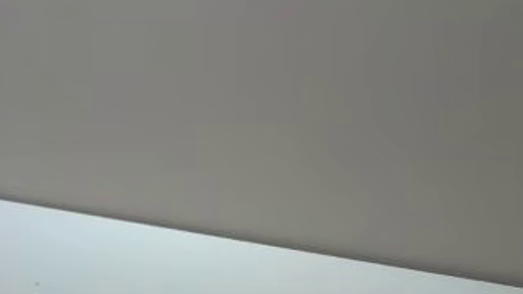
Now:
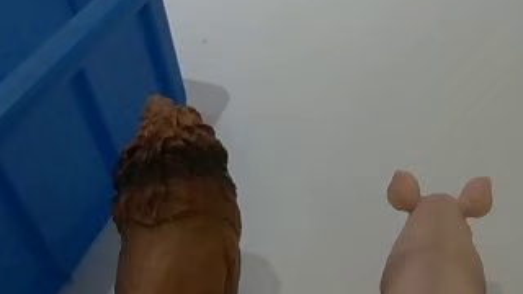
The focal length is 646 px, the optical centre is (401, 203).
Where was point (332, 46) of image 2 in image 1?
out of view
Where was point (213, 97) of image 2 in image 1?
out of view
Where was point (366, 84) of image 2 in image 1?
out of view
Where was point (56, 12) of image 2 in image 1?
out of view
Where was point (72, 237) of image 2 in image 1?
out of view
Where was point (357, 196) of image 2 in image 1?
out of view
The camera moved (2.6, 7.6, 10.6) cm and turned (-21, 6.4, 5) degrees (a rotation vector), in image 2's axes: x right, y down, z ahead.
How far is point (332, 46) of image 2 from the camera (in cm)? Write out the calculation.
Match in image 1: out of view, so can't triangulate
Depth by eye ≈ 33.3 cm
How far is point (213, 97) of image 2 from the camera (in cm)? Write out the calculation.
Match in image 1: out of view, so can't triangulate
Depth by eye ≈ 30.1 cm
